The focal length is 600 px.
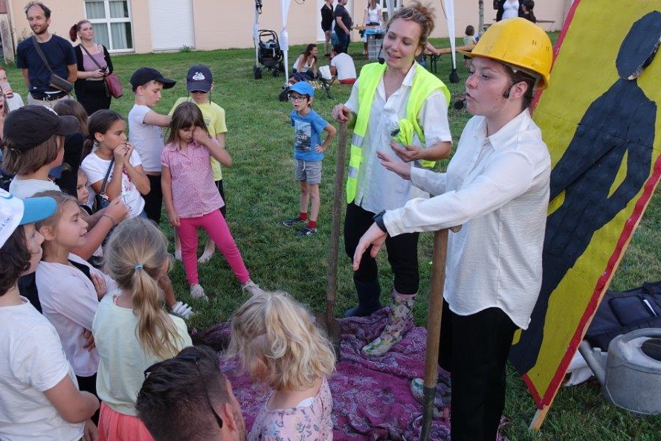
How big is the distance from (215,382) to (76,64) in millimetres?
5857

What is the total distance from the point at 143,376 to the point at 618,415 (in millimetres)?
2697

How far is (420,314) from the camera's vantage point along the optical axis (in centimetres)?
473

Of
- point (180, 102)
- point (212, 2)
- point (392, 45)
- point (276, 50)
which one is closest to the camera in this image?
point (392, 45)

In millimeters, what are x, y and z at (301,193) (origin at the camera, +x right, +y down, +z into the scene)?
(-323, -295, 6620)

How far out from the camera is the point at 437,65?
56.5 ft

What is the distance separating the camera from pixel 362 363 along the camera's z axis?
4.15 meters

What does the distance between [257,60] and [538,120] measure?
12.3 m

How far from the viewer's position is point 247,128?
10372 mm

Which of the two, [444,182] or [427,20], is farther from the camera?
[427,20]

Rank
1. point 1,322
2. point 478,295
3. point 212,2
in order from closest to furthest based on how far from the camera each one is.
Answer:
point 1,322 → point 478,295 → point 212,2

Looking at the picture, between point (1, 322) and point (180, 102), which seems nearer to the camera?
point (1, 322)

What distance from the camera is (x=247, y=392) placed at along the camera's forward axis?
3.91 metres

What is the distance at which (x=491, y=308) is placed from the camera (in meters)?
2.73

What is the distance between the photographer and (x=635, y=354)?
362 centimetres

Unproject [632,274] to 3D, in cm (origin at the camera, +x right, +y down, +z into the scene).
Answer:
(249, 45, 524)

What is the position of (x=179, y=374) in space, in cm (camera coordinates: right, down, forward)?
(-44, 45, 174)

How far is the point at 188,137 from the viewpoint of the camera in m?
4.59

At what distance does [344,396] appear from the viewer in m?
3.85

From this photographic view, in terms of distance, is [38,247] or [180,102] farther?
[180,102]

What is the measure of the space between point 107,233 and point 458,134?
22.5ft

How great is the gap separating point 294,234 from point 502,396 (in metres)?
3.56

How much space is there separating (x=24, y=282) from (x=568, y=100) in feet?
11.4
